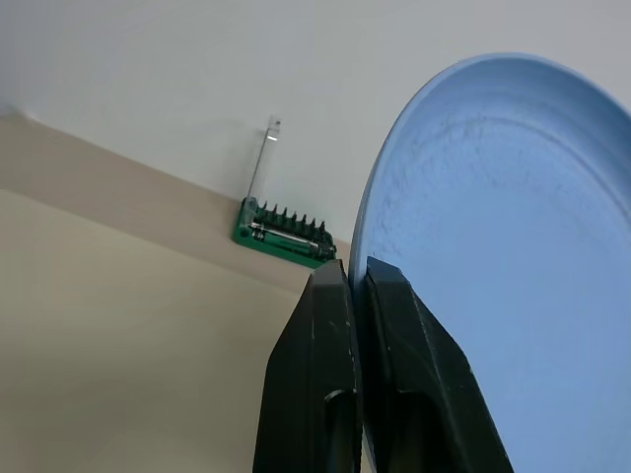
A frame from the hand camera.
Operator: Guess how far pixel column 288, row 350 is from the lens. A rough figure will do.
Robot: Maybe 0.07 m.
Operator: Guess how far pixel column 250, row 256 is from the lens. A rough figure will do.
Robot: Maybe 0.52 m.
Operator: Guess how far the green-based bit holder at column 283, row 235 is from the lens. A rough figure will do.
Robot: Maybe 0.56 m.
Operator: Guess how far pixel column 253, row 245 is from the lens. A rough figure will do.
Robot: Maybe 0.53 m.
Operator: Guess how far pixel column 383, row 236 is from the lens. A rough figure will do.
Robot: Maybe 0.12 m.
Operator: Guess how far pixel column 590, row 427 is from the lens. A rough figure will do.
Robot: Maybe 0.14 m.
